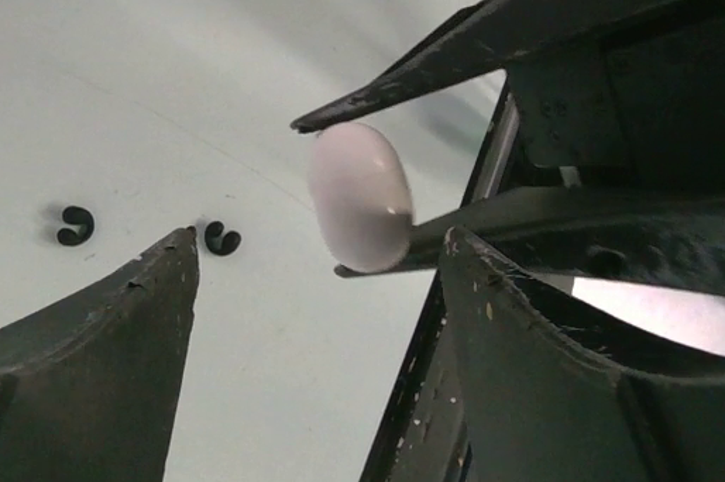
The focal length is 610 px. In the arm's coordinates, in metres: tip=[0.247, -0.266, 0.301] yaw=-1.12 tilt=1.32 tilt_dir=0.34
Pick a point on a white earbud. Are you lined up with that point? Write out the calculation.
White earbud: at (357, 185)
Going straight down, the gripper lands at: (139, 365)
Offset right in the image ≈ 0.006 m
Offset up in the image ≈ 0.012 m
Image right, in the arm's axes = (cos(yaw), sin(yaw)) = (cos(-1.12), sin(-1.12)) = (0.436, -0.900)
Image up, in the arm's axes = (-sin(yaw), cos(yaw)) = (0.900, 0.436)
Move = offset right × image right + offset up × image up = 0.006 × (0.436, -0.900) + 0.012 × (0.900, 0.436) = (0.013, 0.000) m
Target = tip + move = (0.247, -0.266) + (0.013, 0.000) = (0.260, -0.266) m
Distance to move = √(0.013² + 0.000²) = 0.013 m
Lined up (within 0.02 m)? 0.013 < 0.02, so yes
